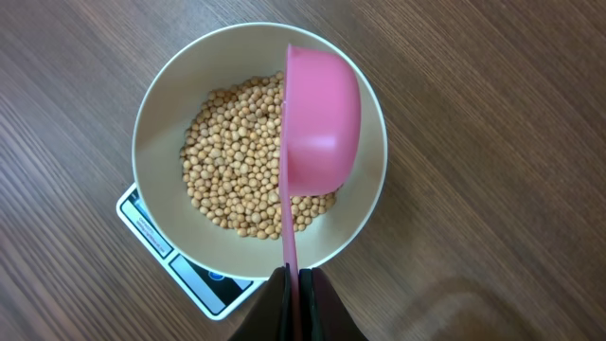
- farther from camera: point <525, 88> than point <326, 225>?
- Yes.
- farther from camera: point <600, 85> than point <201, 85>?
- Yes.
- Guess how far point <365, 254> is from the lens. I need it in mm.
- 292 millimeters.
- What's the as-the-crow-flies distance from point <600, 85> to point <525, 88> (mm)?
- 67 millimeters.
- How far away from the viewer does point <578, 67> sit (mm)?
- 285 millimeters.
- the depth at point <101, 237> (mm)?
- 310 millimeters.
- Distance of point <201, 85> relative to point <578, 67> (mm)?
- 341 millimeters.
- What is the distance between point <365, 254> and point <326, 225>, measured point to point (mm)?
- 80 millimeters.
